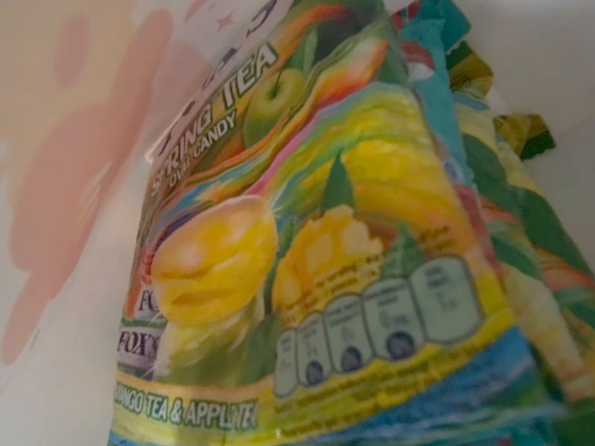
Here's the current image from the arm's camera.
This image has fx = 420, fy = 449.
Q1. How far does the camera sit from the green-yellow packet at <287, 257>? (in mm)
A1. 99

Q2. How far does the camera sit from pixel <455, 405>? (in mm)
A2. 69

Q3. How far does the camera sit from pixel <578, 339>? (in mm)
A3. 108

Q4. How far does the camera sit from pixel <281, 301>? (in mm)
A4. 97

